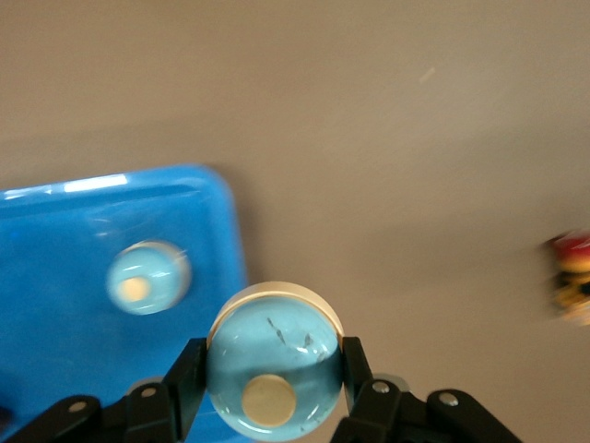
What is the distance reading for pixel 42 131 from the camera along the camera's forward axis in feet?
1.017

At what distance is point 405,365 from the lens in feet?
1.160

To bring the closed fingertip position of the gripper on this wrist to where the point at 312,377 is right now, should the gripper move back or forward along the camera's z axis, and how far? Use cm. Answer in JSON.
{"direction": "back", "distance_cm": 2.8}

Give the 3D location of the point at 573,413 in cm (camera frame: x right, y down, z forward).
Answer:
(28.6, 19.7, 36.6)

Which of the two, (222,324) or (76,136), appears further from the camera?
(76,136)

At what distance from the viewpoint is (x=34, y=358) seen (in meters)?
0.338

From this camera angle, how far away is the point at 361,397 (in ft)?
0.355

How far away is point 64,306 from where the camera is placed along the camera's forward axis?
332 mm

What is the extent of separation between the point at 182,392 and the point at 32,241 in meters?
0.287

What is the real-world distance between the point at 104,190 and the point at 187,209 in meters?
0.069

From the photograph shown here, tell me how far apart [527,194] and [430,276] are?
118 mm

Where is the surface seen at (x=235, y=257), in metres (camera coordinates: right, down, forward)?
(-0.052, 0.029, 0.301)

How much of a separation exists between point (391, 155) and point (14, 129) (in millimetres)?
334

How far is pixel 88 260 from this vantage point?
32.6 centimetres

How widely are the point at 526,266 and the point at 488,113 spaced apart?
0.151 meters

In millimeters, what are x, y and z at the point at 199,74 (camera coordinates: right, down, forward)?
(-84, -129, 308)

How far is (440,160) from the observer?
1.064ft

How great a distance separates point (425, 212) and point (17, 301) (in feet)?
1.277

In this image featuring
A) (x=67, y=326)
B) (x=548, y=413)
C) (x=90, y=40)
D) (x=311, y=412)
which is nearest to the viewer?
(x=311, y=412)

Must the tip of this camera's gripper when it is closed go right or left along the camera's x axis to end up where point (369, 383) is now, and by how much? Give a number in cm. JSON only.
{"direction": "right", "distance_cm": 3.4}

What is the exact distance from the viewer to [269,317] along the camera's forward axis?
0.142 metres

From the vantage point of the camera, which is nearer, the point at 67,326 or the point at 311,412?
the point at 311,412

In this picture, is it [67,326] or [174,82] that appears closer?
[174,82]

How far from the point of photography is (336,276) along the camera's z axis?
1.109 feet

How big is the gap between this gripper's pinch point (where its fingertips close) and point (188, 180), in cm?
17.2

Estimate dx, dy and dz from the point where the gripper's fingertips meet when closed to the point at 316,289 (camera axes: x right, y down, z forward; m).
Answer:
(0.029, 0.003, 0.176)

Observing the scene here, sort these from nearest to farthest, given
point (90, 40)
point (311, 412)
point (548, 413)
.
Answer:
point (311, 412) < point (90, 40) < point (548, 413)
